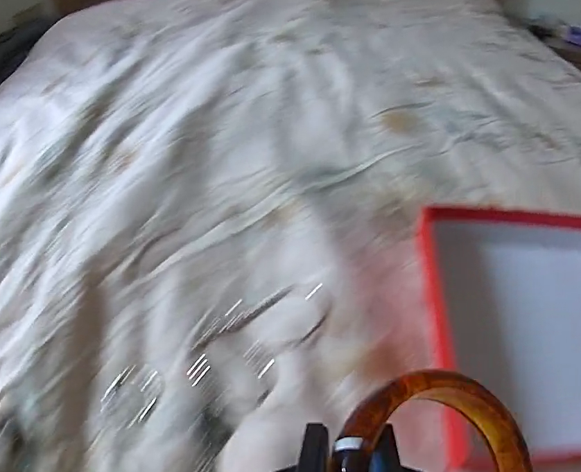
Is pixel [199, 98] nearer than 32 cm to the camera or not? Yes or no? No
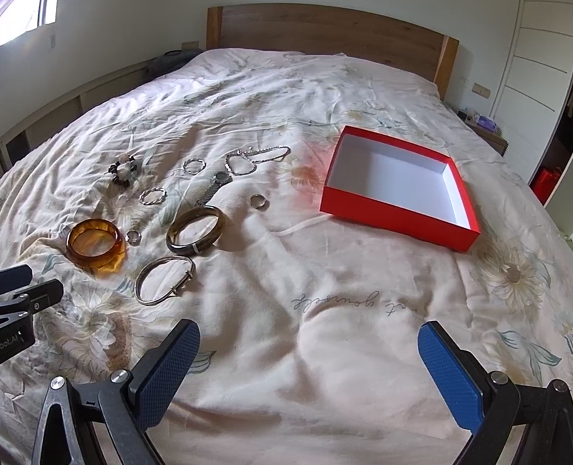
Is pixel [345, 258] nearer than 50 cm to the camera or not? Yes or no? Yes
